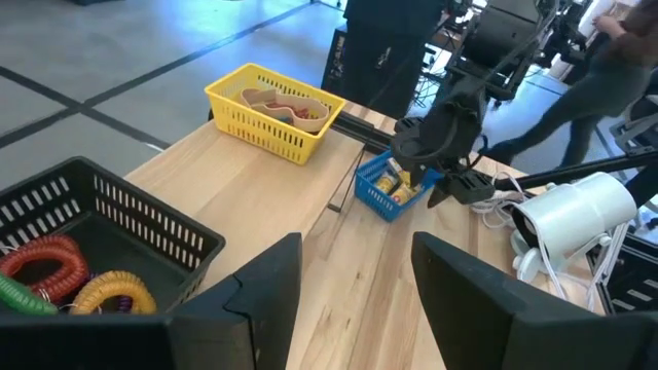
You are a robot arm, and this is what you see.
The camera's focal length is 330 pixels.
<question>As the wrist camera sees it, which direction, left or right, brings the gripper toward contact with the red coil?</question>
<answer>Left</answer>
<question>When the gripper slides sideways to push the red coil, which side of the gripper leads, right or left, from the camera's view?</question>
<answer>Left</answer>
